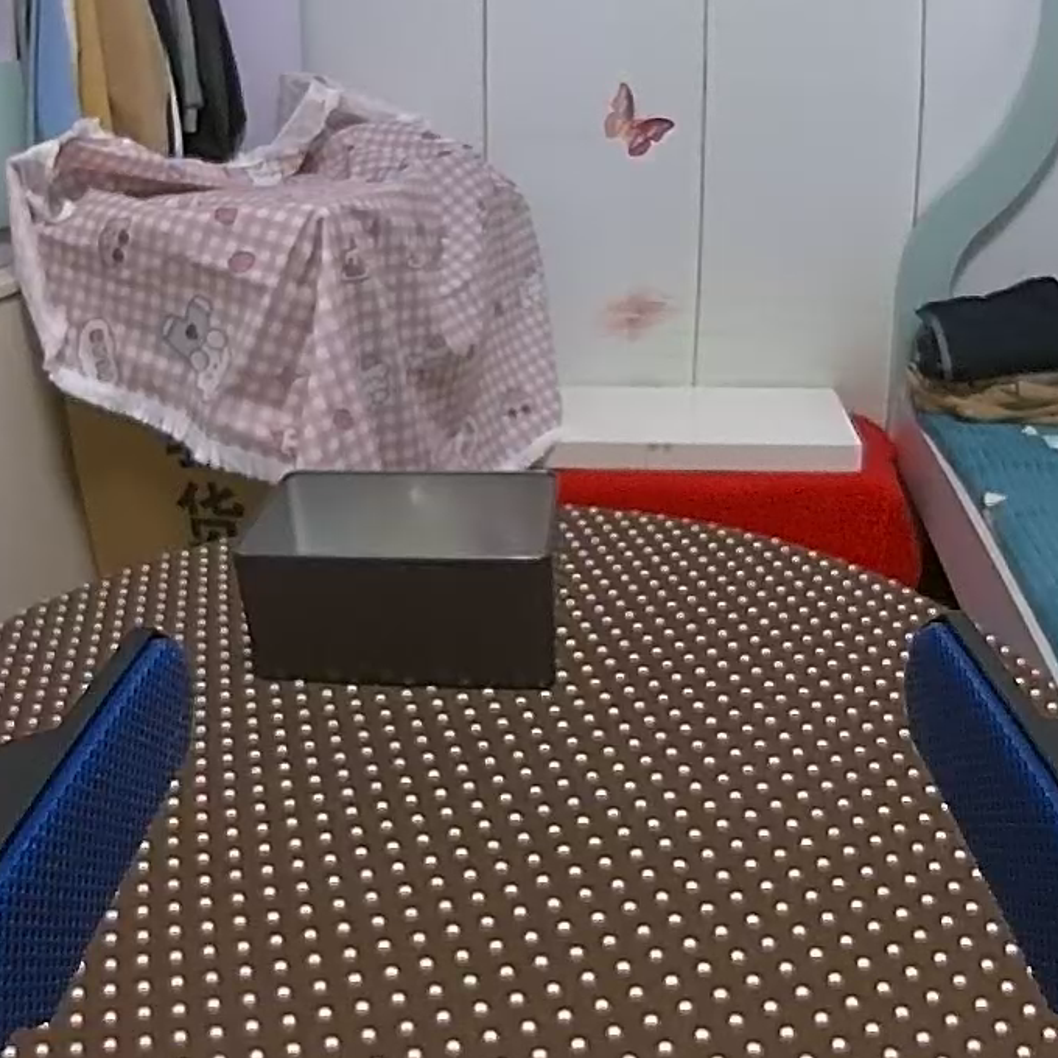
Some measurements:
Hey, how wide's the dark grey box at pixel (369, 574)? Measure in centimetres. Reply in plain English. The real width of the dark grey box at pixel (369, 574) is roughly 14.2 centimeters.
The dark grey box at pixel (369, 574) to the pink checked cloth at pixel (335, 294), how far? Measure in centimetres. Reply in plain English. The dark grey box at pixel (369, 574) and the pink checked cloth at pixel (335, 294) sit about 69.9 centimeters from each other.
